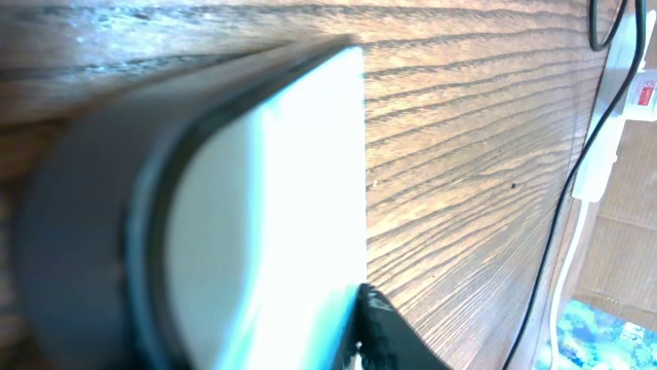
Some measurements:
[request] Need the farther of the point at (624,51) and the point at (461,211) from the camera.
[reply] point at (624,51)
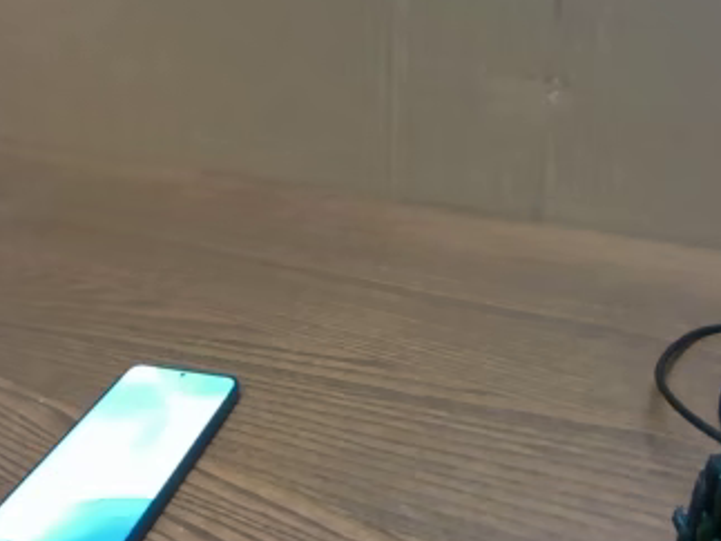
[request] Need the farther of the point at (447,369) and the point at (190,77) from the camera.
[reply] point at (190,77)
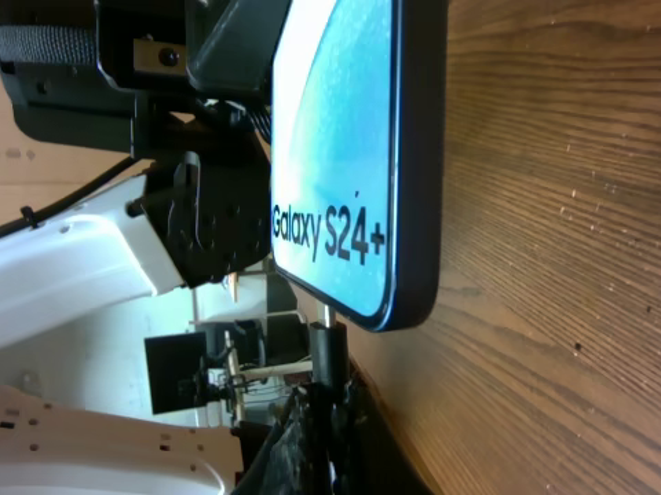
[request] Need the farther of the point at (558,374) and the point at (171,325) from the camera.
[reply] point at (171,325)
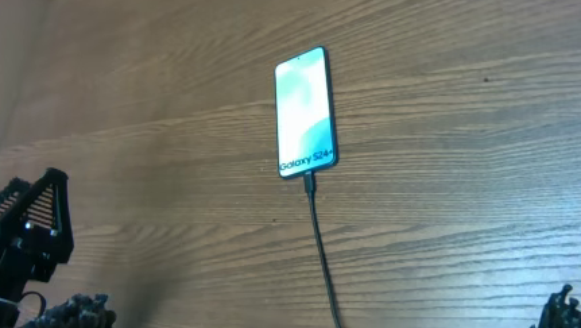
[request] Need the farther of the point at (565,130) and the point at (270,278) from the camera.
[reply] point at (270,278)
